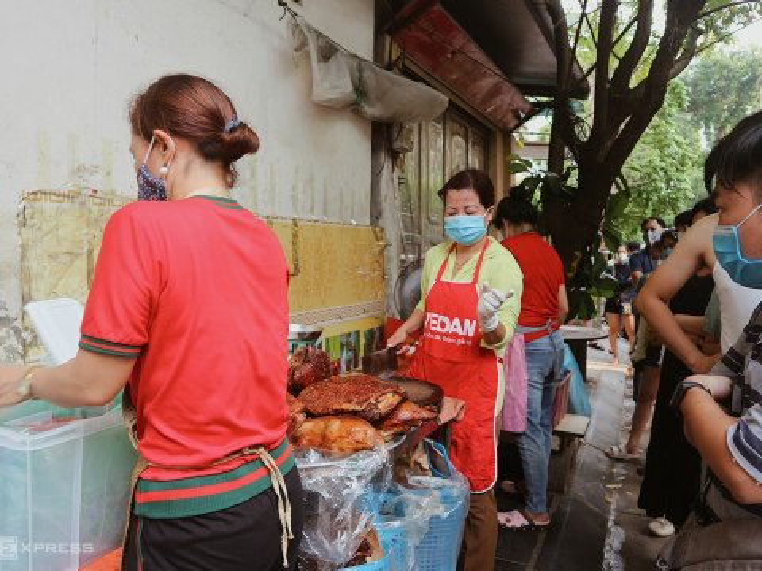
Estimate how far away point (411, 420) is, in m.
2.37
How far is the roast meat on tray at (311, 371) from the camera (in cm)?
265.2
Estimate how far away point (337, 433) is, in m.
2.19
